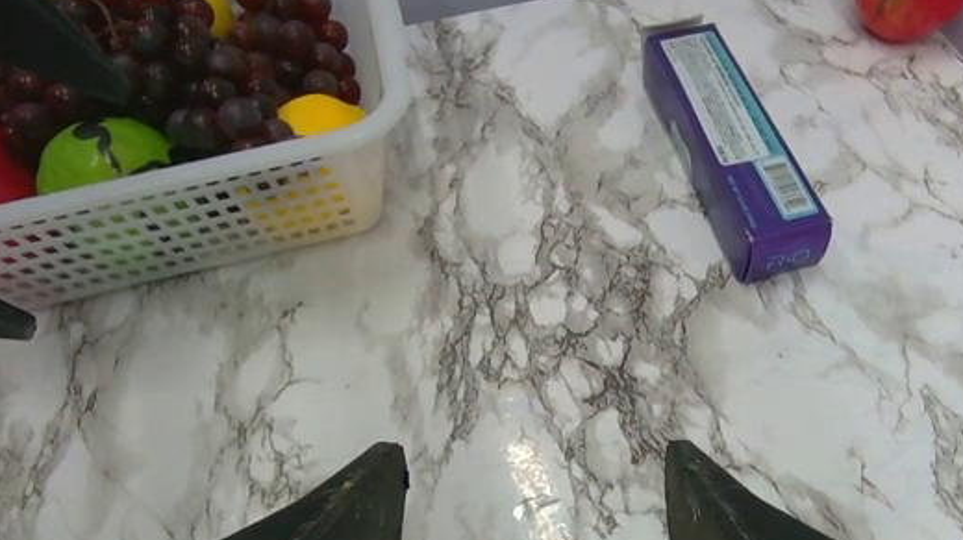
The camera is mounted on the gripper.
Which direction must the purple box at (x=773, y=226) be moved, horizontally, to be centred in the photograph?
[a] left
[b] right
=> [a] left
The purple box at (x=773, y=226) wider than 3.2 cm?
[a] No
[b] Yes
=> [b] Yes
